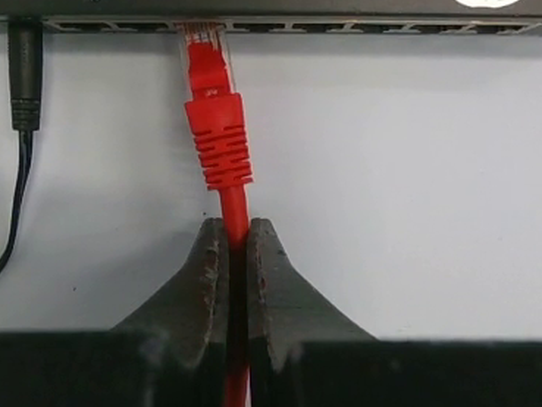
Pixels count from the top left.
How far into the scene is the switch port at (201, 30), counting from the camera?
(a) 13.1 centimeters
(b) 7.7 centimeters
(a) 13.1 centimeters
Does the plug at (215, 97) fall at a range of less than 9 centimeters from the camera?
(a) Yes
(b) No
(b) No
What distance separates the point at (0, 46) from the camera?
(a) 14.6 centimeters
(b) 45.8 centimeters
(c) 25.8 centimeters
(a) 14.6 centimeters
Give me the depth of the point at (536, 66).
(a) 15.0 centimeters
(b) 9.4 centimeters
(a) 15.0 centimeters
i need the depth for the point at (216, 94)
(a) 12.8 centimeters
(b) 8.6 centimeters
(a) 12.8 centimeters
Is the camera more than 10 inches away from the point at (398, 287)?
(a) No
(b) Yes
(a) No
